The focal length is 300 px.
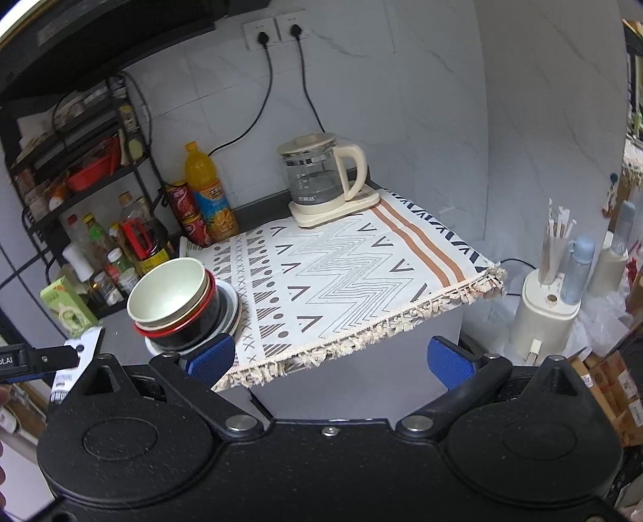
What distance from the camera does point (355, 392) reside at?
21.47 inches

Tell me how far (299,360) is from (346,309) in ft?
0.377

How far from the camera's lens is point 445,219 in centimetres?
101.8

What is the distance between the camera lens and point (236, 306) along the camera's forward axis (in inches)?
19.87

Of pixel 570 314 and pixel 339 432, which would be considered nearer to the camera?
pixel 339 432

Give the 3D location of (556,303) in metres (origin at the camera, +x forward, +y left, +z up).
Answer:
(0.614, -0.591, -0.101)

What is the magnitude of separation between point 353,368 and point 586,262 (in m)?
0.599

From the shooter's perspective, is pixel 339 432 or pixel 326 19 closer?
pixel 339 432

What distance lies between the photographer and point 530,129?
719 mm

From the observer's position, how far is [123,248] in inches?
24.94

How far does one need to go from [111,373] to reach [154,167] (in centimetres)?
74.9

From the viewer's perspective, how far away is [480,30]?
0.678 m

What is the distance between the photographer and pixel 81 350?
503 mm

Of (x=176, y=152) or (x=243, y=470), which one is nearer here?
(x=243, y=470)

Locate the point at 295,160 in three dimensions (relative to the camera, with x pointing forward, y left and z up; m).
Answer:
(0.615, 0.075, 0.224)

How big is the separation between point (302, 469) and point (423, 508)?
2.2 cm

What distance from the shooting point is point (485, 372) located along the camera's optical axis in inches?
3.00

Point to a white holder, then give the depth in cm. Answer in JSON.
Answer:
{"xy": [550, 308], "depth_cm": 61.2}
